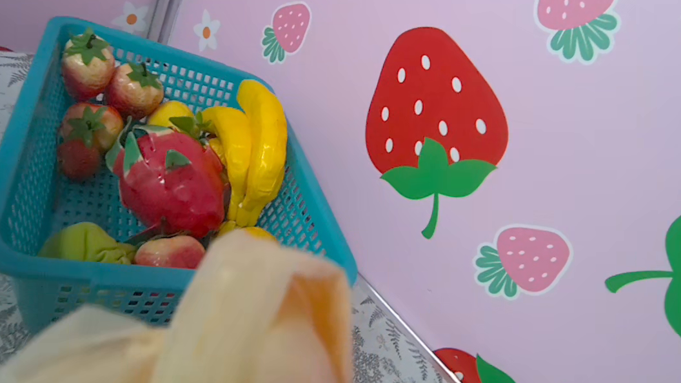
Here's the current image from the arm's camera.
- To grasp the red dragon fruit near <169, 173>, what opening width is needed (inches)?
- Around 4.5 inches.
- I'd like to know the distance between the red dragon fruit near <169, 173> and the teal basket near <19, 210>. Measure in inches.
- Around 4.5 inches.
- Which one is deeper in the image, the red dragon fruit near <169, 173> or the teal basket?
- The red dragon fruit.
